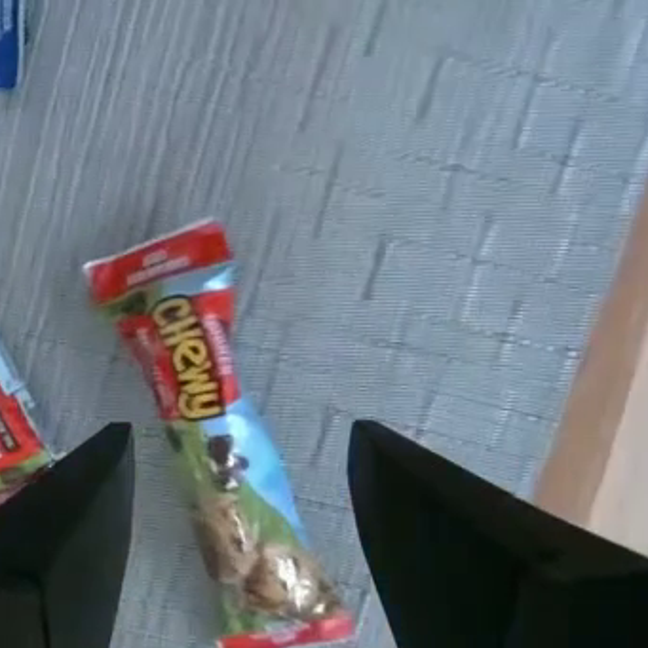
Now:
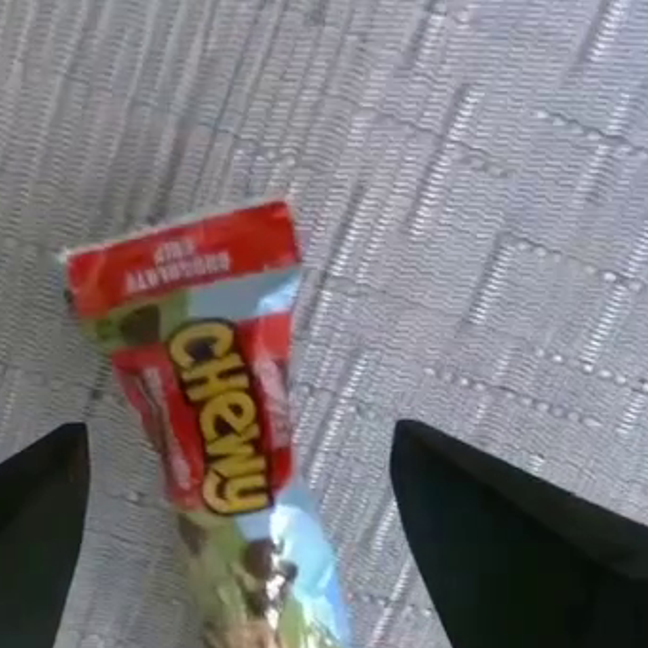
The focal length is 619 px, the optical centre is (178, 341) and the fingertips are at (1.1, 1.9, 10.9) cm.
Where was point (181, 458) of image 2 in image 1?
[164, 386]
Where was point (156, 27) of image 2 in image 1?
[138, 124]
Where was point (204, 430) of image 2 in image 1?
[175, 365]
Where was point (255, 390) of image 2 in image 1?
[207, 338]
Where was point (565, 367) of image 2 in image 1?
[443, 326]
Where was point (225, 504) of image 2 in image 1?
[192, 413]
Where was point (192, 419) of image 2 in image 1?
[168, 358]
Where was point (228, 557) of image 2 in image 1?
[198, 450]
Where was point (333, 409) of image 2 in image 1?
[276, 363]
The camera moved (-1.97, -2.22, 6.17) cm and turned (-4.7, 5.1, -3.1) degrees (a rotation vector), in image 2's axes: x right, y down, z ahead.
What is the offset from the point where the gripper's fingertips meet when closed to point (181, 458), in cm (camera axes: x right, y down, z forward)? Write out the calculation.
Same point in image 1: (164, 386)
Lens distortion: small
With the camera's turn undone = (164, 386) rotated by (4.7, -5.1, 3.1) degrees = (108, 333)
Disparity in y = 333 - 458 = -125 px
Pixels from centre = 333 - 341 = -8 px
Depth = (focal length * move down - pixels from centre * move ahead) / disparity = (619 * (-2.22) - (-8) * 6.17) / (-125) = (-1374.18 - (-49.36)) / (-125) = -1324.82 / (-125) = 10.6 cm
Right of the camera = (x - centre x) * depth / focal length = (181 - 178) * 10.6 / 619 = 0.1 cm
Down from the camera = (y - centre y) * depth / focal length = (458 - 341) * 10.6 / 619 = 2.0 cm
From the fingertips = (right, down, depth) - fingertips = (0.1, 2.0, 10.6) - (1.1, 1.9, 10.9) = (-1.0, 0.1, -0.3) cm
Is that point where the fingertips would close? yes
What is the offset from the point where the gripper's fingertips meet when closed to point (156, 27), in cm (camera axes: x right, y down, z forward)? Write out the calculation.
Same point in image 1: (138, 124)
Lens distortion: small
With the camera's turn undone = (138, 124) rotated by (4.7, -5.1, 3.1) degrees = (94, 59)
Disparity in x = 94 - 156 = -62 px
Pixels from centre = 94 - 178 = -84 px
Depth = (focal length * move right - pixels from centre * move ahead) / disparity = (619 * (-1.97) - (-84) * 6.17) / (-62) = (-1219.43 - (-518.28)) / (-62) = -701.15 / (-62) = 11.3 cm
Right of the camera = (x - centre x) * depth / focal length = (156 - 178) * 11.3 / 619 = -0.4 cm
Down from the camera = (y - centre y) * depth / focal length = (27 - 341) * 11.3 / 619 = -5.7 cm
From the fingertips = (right, down, depth) - fingertips = (-0.4, -5.7, 11.3) - (1.1, 1.9, 10.9) = (-1.5, -7.6, 0.4) cm
Is that point where the fingertips would close? no
